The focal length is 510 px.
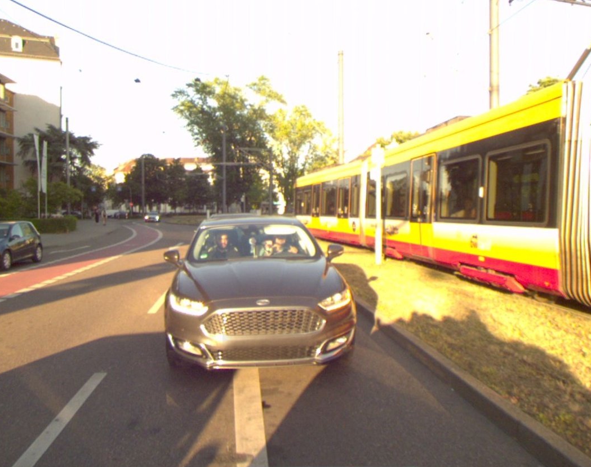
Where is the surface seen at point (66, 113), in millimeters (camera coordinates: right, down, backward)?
(-29370, -15275, -61799)

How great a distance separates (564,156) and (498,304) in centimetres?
271

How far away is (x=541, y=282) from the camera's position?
7865 millimetres

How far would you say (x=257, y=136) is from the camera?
2788 inches

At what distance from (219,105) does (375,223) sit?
5927 centimetres

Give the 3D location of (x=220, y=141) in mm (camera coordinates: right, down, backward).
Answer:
(-10624, -12588, -68919)

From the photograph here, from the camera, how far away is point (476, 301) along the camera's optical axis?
9.09 meters

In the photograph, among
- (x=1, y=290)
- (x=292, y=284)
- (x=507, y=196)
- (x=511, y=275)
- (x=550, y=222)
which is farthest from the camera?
(x=507, y=196)

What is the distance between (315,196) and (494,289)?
1606cm

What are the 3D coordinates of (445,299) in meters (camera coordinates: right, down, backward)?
(2.48, 1.11, -9.16)

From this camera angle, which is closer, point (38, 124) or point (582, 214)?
point (582, 214)

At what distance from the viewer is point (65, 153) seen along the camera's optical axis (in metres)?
52.9

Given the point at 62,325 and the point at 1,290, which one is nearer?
the point at 62,325

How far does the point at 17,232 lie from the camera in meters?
15.6

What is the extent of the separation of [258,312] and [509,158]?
6047 mm

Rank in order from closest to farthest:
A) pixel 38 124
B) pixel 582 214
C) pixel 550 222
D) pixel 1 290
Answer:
pixel 582 214 < pixel 550 222 < pixel 1 290 < pixel 38 124

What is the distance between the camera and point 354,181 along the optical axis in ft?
63.0

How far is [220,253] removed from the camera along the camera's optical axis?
6612 mm

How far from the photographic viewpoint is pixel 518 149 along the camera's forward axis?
8489 mm

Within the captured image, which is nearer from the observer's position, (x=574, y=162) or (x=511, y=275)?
(x=574, y=162)

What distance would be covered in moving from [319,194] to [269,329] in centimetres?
1982

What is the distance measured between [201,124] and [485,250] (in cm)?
6187

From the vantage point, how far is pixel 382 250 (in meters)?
15.7
